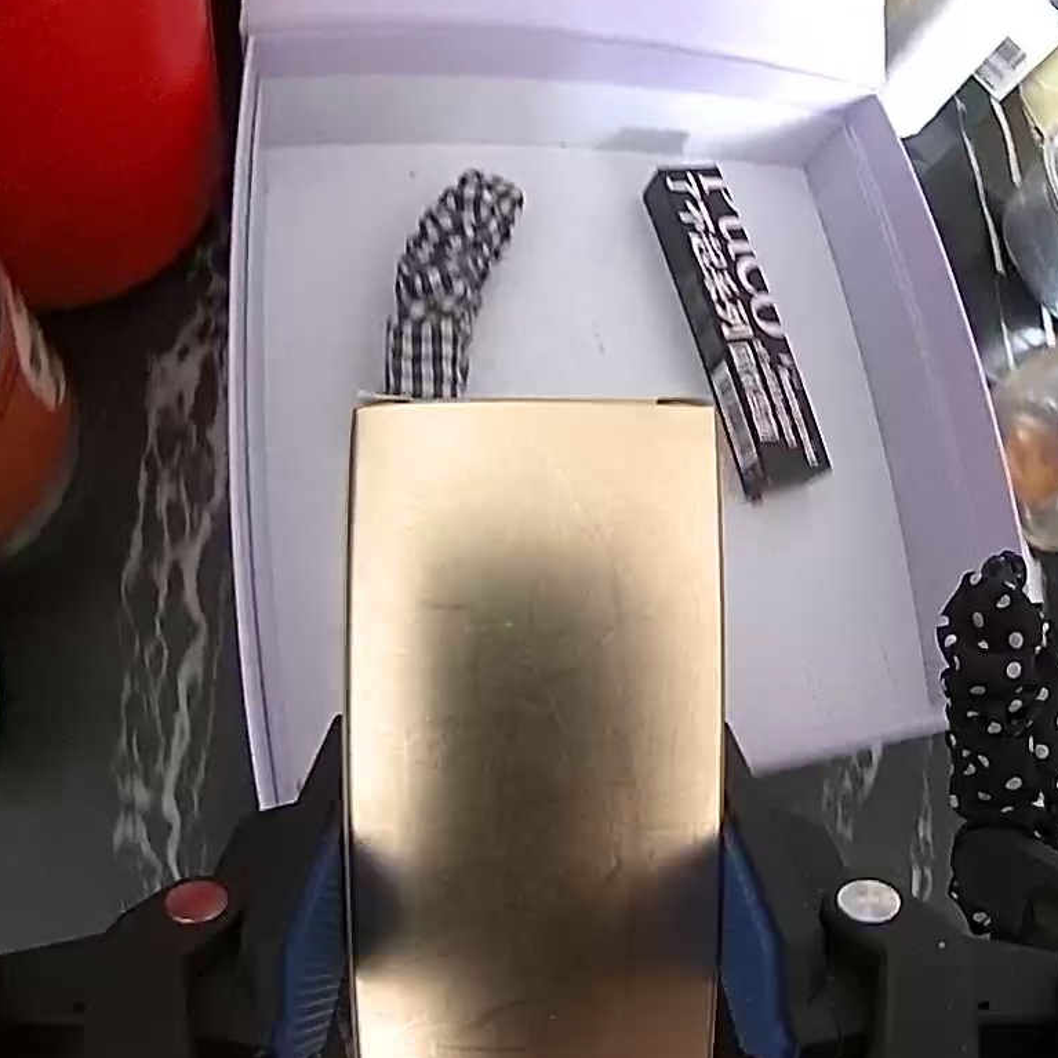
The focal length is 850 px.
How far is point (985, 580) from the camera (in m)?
0.147
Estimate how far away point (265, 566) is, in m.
0.222
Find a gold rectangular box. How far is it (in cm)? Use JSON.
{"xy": [537, 553], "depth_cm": 9.6}
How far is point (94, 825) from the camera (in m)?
0.208
